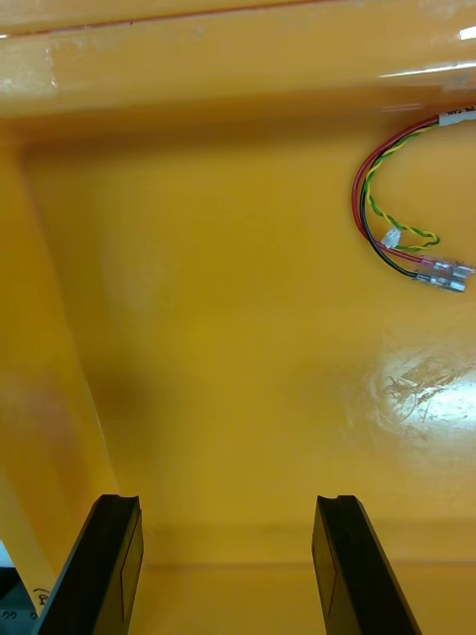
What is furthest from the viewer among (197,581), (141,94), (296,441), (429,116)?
(197,581)

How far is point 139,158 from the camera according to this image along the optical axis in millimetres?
152

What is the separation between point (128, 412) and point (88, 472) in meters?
0.037

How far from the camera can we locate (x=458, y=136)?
0.475 ft

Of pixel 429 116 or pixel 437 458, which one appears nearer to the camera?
pixel 429 116

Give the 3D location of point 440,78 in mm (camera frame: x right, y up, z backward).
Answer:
(46, 52, -84)

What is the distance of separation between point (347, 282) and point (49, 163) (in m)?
0.133

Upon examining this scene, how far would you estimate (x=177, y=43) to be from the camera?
0.266 feet

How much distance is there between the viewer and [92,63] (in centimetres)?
8.3

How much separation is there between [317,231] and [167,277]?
6.8 centimetres

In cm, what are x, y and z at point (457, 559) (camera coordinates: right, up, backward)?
(14.7, -15.6, -25.0)

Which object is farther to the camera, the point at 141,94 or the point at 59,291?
the point at 59,291

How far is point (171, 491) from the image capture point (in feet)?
0.764

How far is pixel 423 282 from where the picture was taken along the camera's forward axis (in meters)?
0.169

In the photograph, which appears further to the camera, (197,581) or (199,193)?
(197,581)

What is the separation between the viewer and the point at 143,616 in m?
0.237

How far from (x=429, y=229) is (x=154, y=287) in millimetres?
119

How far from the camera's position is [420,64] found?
0.268 feet

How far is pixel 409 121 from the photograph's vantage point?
0.143 m

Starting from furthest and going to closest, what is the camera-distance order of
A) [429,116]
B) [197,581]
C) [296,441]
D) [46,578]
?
[197,581] > [296,441] > [46,578] > [429,116]

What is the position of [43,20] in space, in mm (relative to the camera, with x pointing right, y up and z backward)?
(-39, 62, -81)

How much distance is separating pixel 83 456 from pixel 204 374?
0.076m
